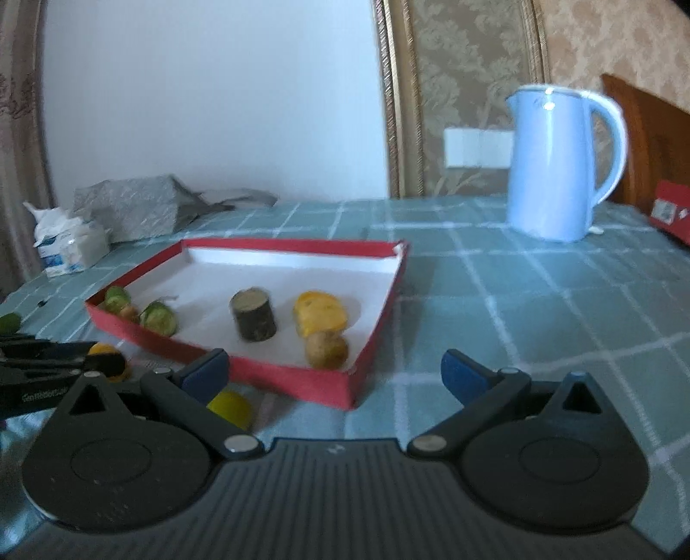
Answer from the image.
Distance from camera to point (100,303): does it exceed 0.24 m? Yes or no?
Yes
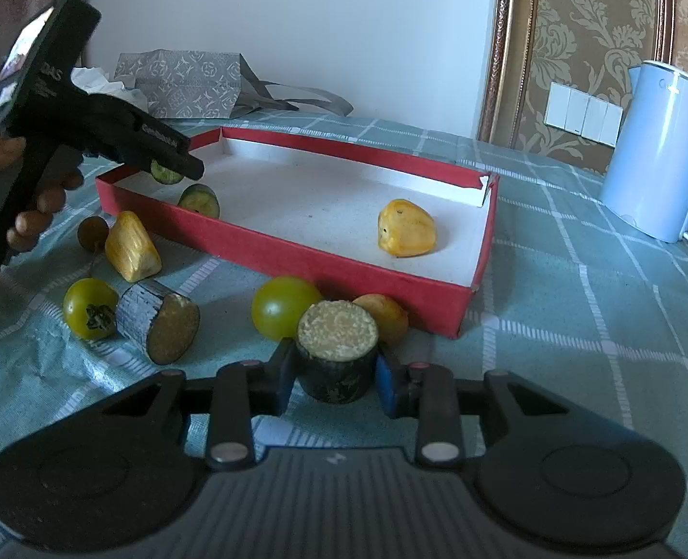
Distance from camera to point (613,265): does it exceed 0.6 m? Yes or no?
No
